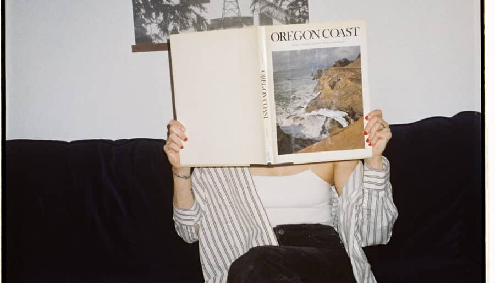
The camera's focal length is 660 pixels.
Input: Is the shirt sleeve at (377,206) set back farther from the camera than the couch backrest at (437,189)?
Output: No
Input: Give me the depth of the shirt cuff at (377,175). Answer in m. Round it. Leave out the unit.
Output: 1.8
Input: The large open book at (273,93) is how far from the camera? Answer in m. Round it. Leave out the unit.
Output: 1.7
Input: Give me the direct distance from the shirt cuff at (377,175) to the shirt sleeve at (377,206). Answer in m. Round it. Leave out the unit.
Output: 0.1
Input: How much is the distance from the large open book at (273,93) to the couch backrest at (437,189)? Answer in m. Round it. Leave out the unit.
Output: 0.8
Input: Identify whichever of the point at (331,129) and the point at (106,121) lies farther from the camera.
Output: point at (106,121)
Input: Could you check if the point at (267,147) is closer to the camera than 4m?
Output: Yes
